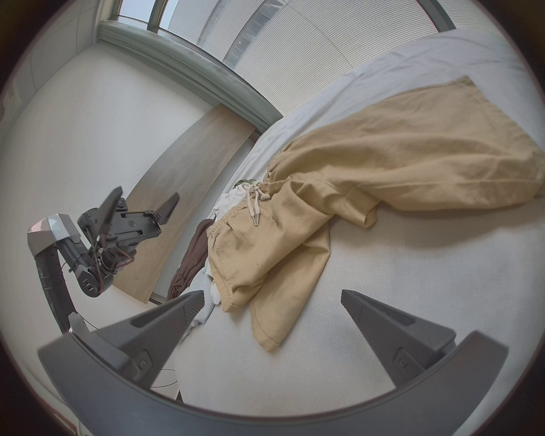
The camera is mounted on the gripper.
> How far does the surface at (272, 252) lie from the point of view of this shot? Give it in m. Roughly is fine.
About 0.15 meters.
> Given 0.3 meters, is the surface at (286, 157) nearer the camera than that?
Yes.
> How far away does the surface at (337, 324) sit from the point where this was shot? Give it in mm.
About 98 millimeters.
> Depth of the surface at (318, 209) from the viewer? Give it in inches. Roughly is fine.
About 6 inches.
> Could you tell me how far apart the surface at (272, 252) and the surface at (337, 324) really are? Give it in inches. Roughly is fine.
About 4 inches.
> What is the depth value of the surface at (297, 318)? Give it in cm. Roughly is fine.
About 13 centimeters.
